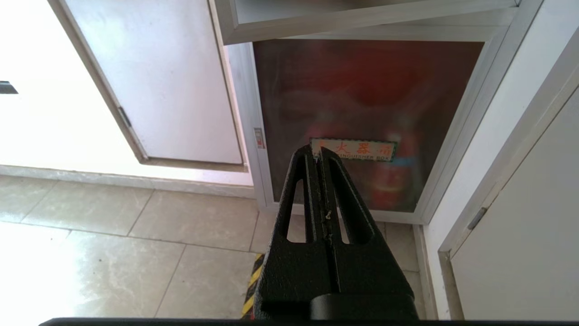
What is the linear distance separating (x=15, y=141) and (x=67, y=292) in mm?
841

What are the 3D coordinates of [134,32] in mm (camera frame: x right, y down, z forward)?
(-551, -456, 1013)

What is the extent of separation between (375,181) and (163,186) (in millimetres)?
1091

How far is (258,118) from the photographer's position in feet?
3.017

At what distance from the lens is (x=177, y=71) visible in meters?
1.095

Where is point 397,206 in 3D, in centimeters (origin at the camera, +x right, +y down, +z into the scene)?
(39.5, 16.0, 110.4)

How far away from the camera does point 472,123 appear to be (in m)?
0.787

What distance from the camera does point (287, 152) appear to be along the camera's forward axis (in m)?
1.007

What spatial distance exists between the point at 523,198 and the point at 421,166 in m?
0.331

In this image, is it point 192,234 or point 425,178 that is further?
point 192,234

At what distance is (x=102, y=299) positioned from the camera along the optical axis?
116.8 cm

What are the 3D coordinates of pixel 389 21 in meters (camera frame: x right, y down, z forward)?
(0.191, -0.280, 0.576)

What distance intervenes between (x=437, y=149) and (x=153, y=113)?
111.3 cm

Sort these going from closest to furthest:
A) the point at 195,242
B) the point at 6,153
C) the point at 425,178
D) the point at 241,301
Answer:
the point at 425,178
the point at 241,301
the point at 195,242
the point at 6,153

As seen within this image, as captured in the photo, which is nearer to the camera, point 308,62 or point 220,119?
point 308,62

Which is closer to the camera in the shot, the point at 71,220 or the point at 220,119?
the point at 220,119

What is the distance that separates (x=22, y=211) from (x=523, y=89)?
209.7 centimetres

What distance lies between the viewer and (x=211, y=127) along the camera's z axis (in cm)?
125.9

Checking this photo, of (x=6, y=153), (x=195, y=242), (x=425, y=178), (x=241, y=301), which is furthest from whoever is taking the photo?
(x=6, y=153)

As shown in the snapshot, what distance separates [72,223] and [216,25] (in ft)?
3.959

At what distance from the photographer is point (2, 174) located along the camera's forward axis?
165.2cm

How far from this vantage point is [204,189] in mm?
1500

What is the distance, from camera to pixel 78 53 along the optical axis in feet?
3.470
